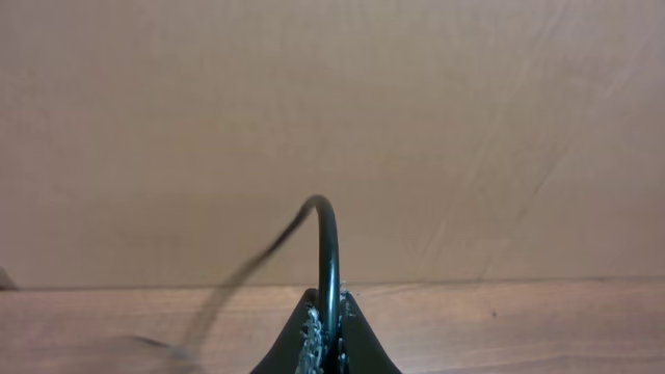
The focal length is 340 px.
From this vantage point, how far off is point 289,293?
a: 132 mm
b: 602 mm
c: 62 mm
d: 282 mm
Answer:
b
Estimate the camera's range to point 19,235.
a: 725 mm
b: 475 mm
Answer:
b
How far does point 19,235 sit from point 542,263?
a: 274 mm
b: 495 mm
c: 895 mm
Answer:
c
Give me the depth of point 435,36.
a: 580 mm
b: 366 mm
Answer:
b
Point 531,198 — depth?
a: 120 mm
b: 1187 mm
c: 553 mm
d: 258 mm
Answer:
c
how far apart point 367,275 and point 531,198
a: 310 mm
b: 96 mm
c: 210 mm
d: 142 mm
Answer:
a
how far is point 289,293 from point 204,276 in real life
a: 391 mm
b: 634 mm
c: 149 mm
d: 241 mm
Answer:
c
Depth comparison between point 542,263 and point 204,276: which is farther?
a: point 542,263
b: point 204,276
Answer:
a
